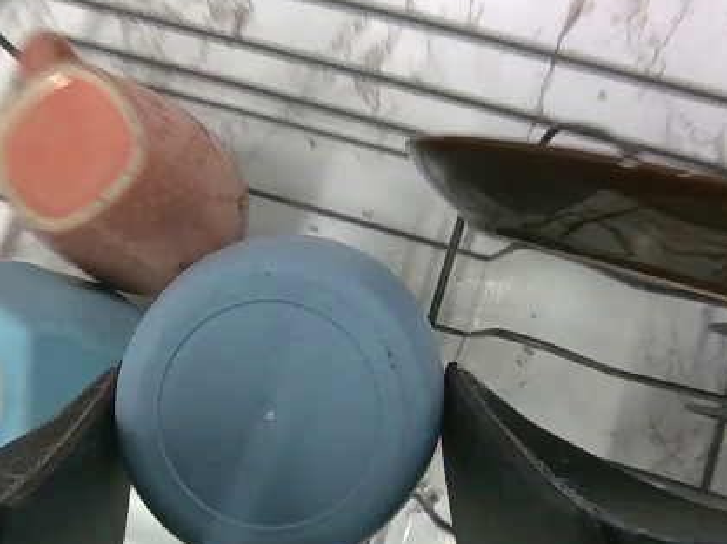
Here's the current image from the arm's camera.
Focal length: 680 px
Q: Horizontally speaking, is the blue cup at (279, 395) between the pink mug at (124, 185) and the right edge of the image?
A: Yes.
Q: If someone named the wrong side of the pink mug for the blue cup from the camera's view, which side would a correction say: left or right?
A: Right.
